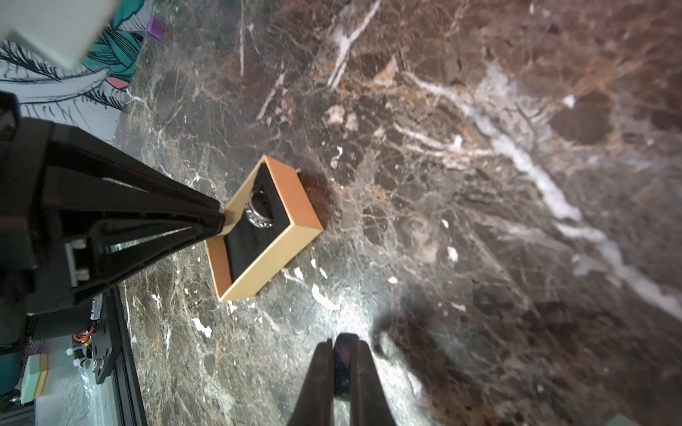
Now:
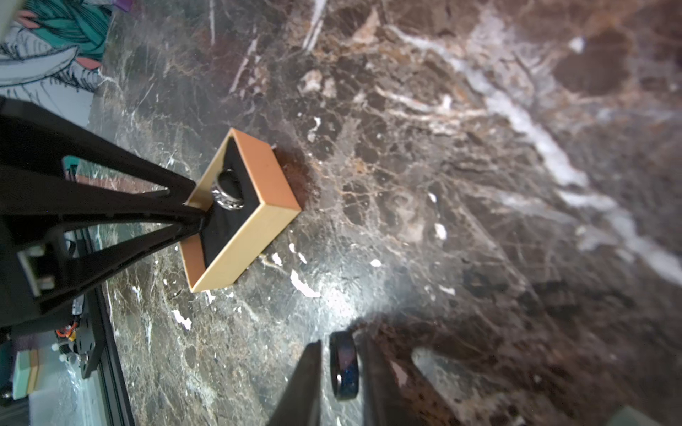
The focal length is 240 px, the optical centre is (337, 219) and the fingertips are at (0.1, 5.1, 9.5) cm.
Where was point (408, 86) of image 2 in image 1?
[423, 125]
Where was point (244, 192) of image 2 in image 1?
[274, 212]
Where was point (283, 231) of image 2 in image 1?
[306, 247]
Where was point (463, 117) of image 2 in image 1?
[472, 155]
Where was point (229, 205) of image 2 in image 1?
[260, 223]
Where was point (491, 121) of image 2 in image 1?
[497, 160]
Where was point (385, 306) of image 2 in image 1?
[401, 319]
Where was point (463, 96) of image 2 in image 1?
[472, 137]
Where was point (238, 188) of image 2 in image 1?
[268, 208]
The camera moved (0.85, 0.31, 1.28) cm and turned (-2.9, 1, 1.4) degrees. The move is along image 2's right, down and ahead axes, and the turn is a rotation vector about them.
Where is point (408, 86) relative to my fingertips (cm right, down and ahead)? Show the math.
Match in image 1: (423, 125)
Lens distortion: small
Without the rotation = (423, 125) rotated by (2.9, -1, -1.4) degrees = (418, 109)
Parallax in y = 109 - 86 = 23 px
Pixels from centre = 109 - 219 = -110 px
Depth = (focal length · move down - pixels from centre · move ahead) / parallax = (240 · 0.31 - (-110) · 1.28) / 23 = (74.4 - (-140.8)) / 23 = 215.2 / 23 = 9.4 cm
Right of the camera ≈ 2.8 cm
Down from the camera ≈ -4.8 cm
Offset = (right, down, depth) - fingertips = (2.8, -4.8, 9.4) - (0.1, 5.1, 9.5) = (2.7, -9.9, -0.1) cm
Is that point where the fingertips would close? no
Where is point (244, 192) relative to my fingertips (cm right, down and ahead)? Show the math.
Match in image 1: (274, 212)
Lens distortion: small
Without the rotation = (274, 212) rotated by (2.9, -1, -1.4) degrees = (269, 201)
Parallax in x = 269 - 244 = 25 px
Pixels from centre = 269 - 337 = -68 px
Depth = (focal length · move right - pixels from centre · move ahead) / parallax = (240 · 0.85 - (-68) · 1.28) / 25 = (204 - (-87.04)) / 25 = 291.04 / 25 = 11.6 cm
Right of the camera = (x - centre x) · depth / focal length = (244 - 337) · 11.6 / 240 = -4.5 cm
Down from the camera = (y - centre y) · depth / focal length = (192 - 219) · 11.6 / 240 = -1.3 cm
Offset = (right, down, depth) - fingertips = (-4.5, -1.3, 11.6) - (0.1, 5.1, 9.5) = (-4.6, -6.4, 2.1) cm
Is that point where the fingertips would close? no
